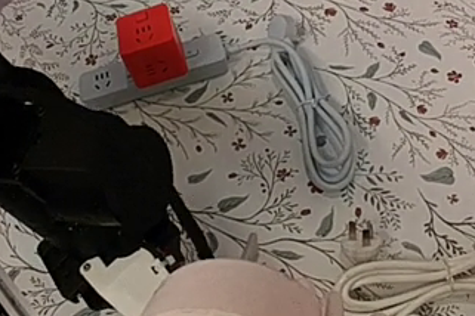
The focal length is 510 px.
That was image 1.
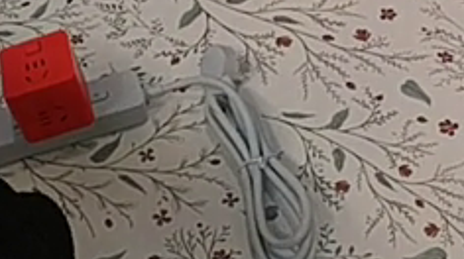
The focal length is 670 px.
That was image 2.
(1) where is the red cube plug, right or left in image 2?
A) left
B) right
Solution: A) left
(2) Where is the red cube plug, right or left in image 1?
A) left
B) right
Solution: A) left
